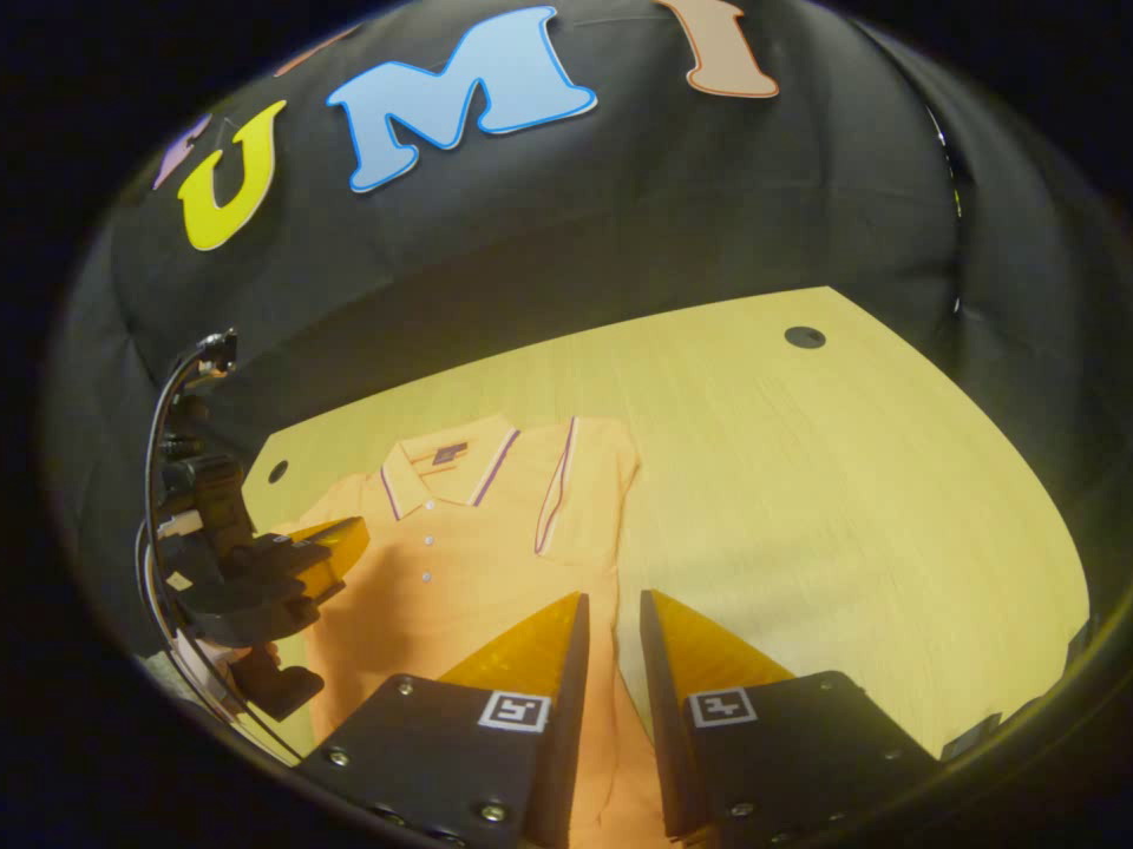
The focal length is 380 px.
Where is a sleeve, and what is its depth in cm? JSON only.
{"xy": [577, 520], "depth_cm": 31.3}
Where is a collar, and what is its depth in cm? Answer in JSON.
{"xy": [488, 434], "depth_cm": 43.9}
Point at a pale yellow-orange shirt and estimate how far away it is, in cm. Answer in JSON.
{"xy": [488, 502], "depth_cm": 35.9}
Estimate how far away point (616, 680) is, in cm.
20.8
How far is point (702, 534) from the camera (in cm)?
29.0
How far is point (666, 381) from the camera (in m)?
0.461
